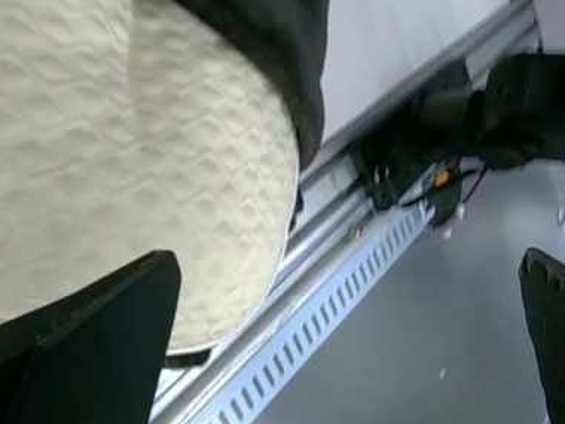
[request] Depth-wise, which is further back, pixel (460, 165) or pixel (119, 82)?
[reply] pixel (460, 165)
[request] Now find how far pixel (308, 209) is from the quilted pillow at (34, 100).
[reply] 253mm
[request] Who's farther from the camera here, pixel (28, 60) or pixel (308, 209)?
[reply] pixel (308, 209)
